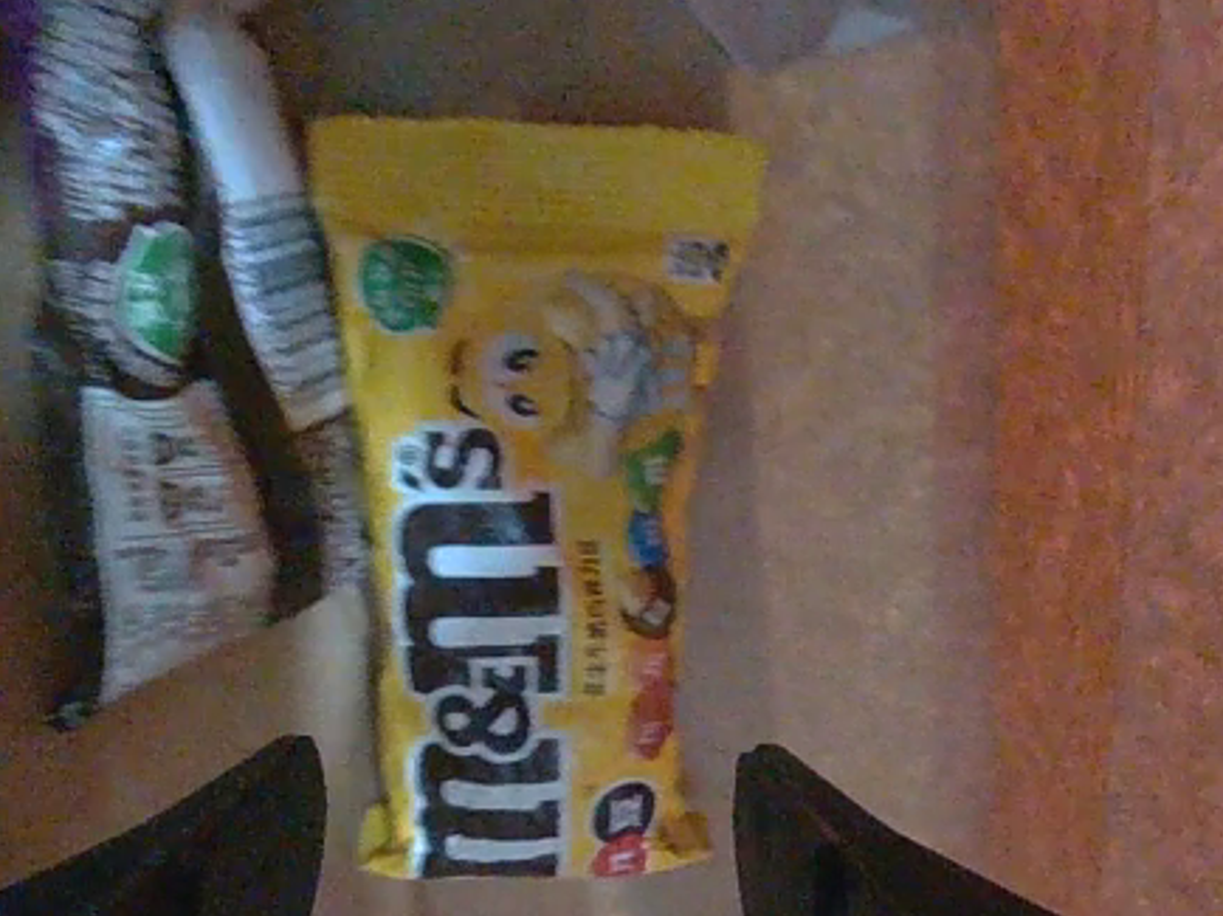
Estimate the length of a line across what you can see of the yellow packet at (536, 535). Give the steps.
Real size ≈ 12.1 cm
Opposite edges: (536, 125), (536, 877)
Size in pixels = 877 - 125 = 752 px
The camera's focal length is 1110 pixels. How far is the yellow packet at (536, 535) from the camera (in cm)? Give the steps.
Depth = focal length · real size / size in pixels = 1110 · 12.1 / 752 = 17.9 cm
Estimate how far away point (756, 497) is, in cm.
18.5
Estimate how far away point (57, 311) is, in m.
0.123
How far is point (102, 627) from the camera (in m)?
0.136
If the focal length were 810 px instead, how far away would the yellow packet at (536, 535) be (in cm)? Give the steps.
Depth = focal length · real size / size in pixels = 810 · 12.1 / 752 = 13.0 cm
